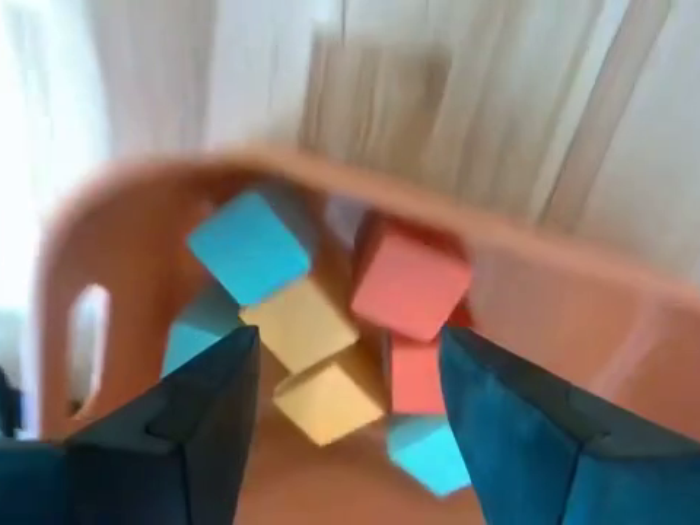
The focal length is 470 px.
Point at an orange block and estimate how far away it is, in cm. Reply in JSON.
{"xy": [413, 271], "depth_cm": 14.7}
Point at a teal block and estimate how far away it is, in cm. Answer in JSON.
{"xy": [426, 457], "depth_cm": 18.0}
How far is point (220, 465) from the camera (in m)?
0.073
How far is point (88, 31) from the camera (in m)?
0.150
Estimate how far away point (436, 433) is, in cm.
17.4
